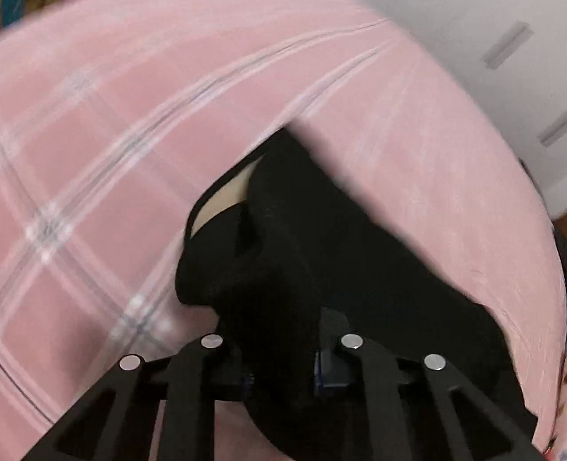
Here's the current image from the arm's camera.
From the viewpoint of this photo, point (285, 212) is 7.7 in away.
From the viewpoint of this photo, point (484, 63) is 43.2 in away.
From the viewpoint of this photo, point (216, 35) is 10.4 in away.
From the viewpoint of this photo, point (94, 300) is 4.8 in away.
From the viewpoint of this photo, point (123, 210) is 5.9 in away.
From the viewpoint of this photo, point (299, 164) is 9.0 in away.
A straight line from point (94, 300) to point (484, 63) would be 76.5 in long.
